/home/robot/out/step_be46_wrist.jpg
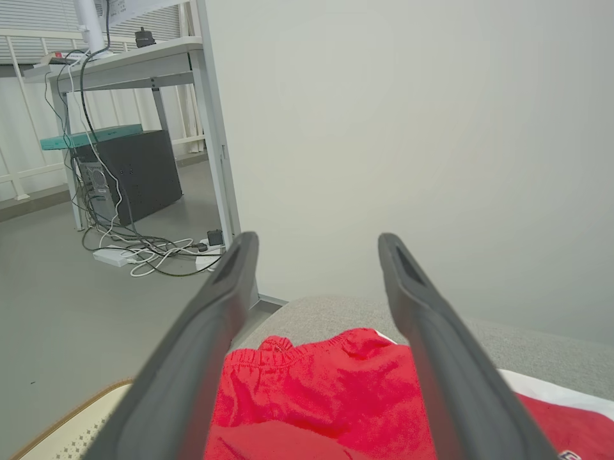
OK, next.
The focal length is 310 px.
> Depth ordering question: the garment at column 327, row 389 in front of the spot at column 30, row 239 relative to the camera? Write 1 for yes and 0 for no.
1
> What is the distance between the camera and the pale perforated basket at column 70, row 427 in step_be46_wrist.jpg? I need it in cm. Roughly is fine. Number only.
58
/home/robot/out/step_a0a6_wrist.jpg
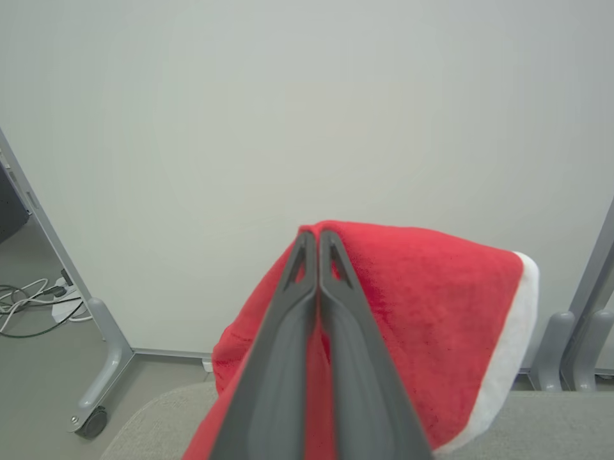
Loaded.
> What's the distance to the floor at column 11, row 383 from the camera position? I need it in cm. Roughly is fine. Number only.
84
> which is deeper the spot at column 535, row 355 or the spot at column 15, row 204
spot at column 15, row 204
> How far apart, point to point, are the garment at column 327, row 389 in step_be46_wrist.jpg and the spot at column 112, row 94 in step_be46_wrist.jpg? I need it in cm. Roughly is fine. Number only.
267
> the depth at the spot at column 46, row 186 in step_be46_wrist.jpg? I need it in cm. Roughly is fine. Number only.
240
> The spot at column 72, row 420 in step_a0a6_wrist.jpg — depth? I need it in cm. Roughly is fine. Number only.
70
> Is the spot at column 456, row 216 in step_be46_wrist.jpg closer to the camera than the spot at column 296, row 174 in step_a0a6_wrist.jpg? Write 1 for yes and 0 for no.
0
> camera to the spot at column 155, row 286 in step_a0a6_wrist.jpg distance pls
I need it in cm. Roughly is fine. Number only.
68
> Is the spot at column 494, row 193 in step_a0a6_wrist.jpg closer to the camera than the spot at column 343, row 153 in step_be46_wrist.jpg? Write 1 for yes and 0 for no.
1
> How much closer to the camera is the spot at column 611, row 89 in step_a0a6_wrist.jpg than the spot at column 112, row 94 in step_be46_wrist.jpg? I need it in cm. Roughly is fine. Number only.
190
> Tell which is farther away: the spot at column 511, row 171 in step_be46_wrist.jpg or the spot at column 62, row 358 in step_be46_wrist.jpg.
spot at column 62, row 358 in step_be46_wrist.jpg
